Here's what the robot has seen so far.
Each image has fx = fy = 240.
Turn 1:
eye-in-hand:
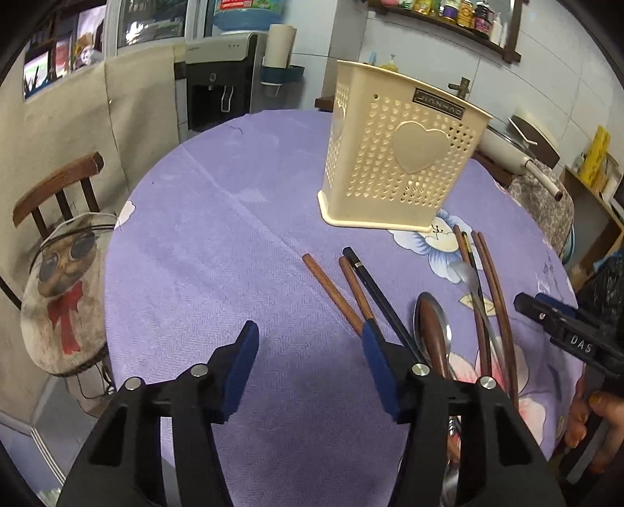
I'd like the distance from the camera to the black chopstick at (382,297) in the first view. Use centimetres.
around 18.3 centimeters
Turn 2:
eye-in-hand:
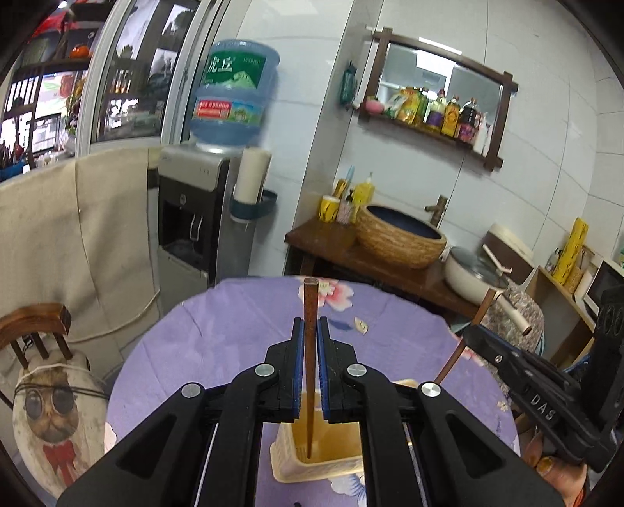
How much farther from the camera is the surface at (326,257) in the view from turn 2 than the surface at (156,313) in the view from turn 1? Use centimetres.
70.7 centimeters
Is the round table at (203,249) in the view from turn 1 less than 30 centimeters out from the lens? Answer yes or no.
yes
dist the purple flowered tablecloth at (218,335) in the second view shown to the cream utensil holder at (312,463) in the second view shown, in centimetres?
around 31.0 centimeters
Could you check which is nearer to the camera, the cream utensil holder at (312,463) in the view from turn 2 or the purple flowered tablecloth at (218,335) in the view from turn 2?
the cream utensil holder
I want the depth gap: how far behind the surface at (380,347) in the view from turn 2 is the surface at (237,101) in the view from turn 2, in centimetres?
around 13.4 centimeters
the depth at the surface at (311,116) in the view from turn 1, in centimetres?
around 48.4 centimeters
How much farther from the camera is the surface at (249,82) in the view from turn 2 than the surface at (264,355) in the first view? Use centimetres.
43.7 centimeters
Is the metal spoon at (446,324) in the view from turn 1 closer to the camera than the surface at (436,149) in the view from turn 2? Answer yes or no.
yes
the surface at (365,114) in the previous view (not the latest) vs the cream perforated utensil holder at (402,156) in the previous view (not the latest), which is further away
the cream perforated utensil holder at (402,156) in the previous view (not the latest)
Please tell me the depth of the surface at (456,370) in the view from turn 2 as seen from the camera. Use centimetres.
around 43.1 centimeters
